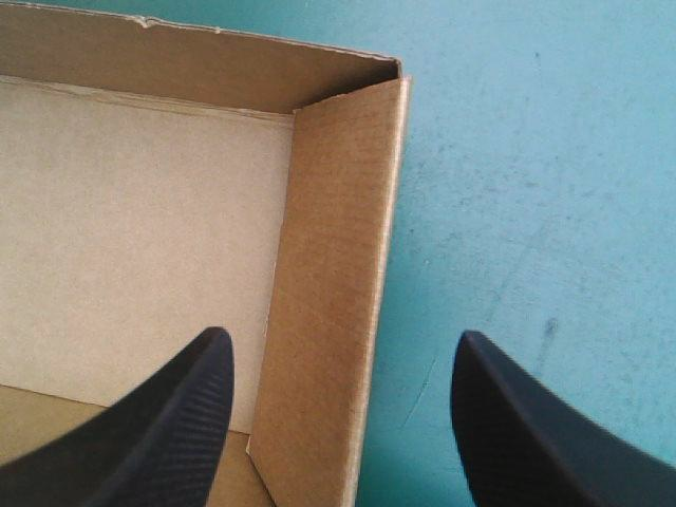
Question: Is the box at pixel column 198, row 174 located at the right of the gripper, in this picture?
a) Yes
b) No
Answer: b

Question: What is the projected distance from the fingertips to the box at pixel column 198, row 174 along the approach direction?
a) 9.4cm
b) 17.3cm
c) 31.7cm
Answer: b

